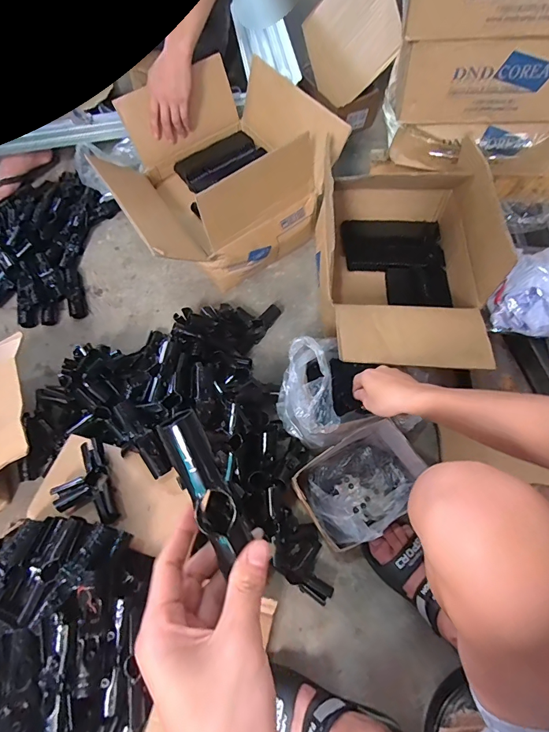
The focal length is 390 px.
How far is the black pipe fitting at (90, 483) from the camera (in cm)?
58.9
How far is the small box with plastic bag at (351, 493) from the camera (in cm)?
67.8
